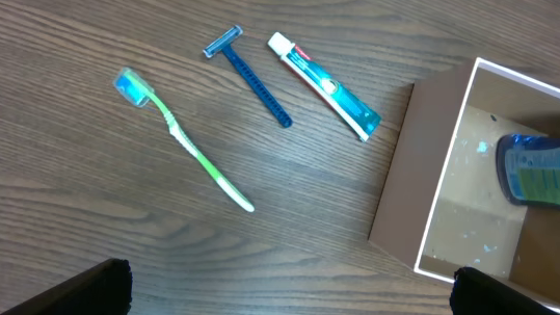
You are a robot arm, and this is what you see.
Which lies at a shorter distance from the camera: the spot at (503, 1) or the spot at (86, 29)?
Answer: The closer one is the spot at (86, 29).
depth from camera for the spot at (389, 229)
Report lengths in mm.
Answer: I'd say 328 millimetres.
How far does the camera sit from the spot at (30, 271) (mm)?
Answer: Looks like 328 millimetres.
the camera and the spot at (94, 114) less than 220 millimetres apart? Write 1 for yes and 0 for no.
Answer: 0
